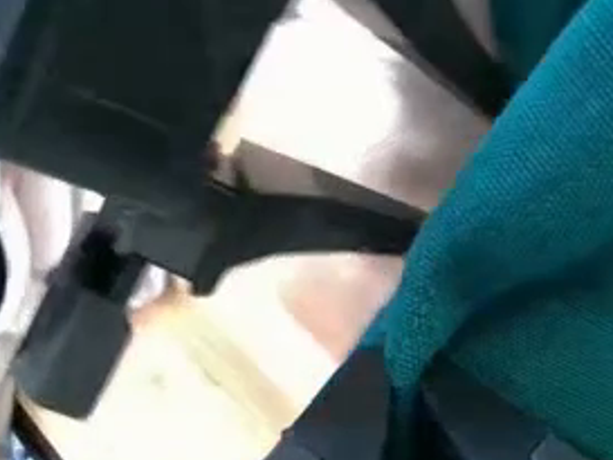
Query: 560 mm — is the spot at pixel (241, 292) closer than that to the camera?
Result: yes
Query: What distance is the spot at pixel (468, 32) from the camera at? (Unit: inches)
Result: 7.4 in
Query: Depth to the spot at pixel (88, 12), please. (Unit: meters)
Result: 0.107 m
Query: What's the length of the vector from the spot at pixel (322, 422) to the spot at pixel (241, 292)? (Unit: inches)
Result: 7.8 in
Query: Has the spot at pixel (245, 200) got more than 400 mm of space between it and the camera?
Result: no
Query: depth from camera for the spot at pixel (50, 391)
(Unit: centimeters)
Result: 18.5 cm
